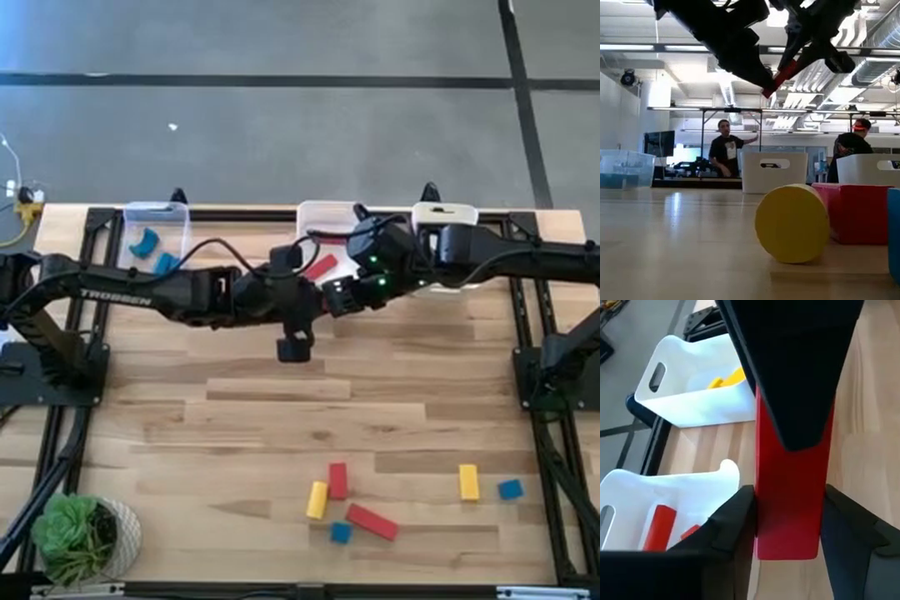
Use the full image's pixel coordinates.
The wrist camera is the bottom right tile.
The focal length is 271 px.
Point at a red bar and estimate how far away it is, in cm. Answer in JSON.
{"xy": [787, 538], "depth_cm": 9.9}
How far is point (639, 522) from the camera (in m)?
0.36
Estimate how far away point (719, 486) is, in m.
0.32
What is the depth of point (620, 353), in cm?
282.4
